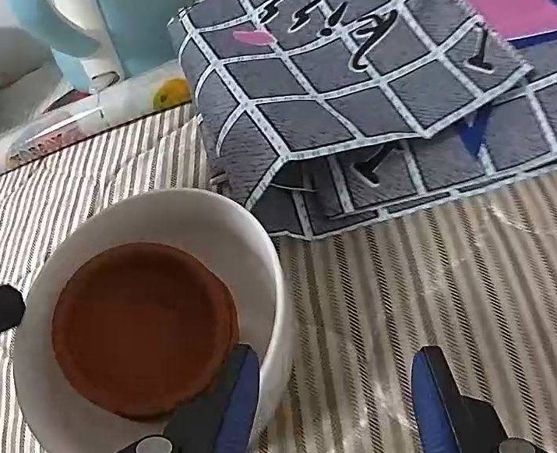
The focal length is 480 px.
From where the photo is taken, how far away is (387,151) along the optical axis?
0.805 ft

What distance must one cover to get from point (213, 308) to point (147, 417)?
0.165 feet

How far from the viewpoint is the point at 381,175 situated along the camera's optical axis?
241mm

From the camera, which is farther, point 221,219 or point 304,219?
point 304,219

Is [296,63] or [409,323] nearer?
[409,323]

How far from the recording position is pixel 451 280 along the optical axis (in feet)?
0.69

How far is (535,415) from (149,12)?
0.36 metres

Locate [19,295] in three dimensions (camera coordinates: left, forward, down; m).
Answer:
(0.108, 0.176, 0.027)

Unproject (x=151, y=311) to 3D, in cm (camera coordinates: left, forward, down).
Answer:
(5.2, 18.7, 3.4)

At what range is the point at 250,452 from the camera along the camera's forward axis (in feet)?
0.61

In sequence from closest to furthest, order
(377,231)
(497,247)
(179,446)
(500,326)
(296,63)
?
(179,446) < (500,326) < (497,247) < (377,231) < (296,63)

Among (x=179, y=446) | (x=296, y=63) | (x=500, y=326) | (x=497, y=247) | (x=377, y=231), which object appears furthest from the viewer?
(x=296, y=63)

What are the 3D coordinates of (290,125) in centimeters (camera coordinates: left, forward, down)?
(-0.5, 21.2, -4.5)

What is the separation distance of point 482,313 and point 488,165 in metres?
0.08

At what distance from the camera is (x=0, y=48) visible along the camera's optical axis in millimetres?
478

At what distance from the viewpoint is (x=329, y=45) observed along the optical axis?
0.26 meters

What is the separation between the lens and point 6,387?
242mm

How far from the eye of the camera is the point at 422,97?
0.790 feet

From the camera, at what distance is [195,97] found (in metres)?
0.26

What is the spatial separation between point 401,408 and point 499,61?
7.42 inches

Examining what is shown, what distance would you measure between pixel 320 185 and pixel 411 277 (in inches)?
2.59

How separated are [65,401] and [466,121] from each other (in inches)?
9.41
